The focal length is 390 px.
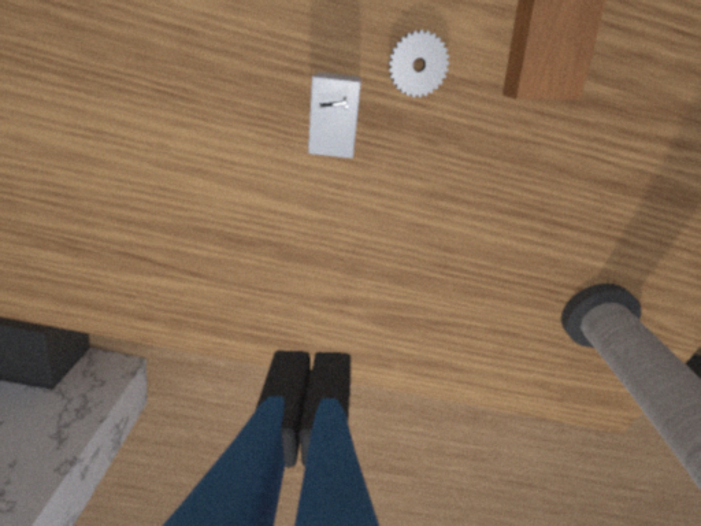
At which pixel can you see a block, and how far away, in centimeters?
[552, 48], 32.9 centimeters

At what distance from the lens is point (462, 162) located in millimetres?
415

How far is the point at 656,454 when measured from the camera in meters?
1.643

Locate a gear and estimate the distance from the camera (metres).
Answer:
(430, 59), 0.353 metres

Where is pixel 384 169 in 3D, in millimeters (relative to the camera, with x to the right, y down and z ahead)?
(36, -102, 420)

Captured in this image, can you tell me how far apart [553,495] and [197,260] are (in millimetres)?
2043

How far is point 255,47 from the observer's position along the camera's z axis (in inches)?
14.42

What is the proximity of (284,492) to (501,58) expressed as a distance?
6.492ft

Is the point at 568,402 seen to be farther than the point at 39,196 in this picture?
Yes

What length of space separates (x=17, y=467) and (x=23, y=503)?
0.359ft

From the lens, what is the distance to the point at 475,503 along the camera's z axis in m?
1.834

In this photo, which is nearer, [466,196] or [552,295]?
[466,196]

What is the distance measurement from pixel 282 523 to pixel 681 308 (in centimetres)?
205.8

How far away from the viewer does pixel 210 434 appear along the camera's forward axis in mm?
1626

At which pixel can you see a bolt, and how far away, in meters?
[336, 103], 0.314 meters

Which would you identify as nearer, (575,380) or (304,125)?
(304,125)

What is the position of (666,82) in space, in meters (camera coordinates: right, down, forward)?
(0.307, -0.175, 0.376)

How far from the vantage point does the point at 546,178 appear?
42.2 cm

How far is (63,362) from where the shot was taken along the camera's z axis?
1254 mm

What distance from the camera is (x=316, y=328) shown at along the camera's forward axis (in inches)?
20.68
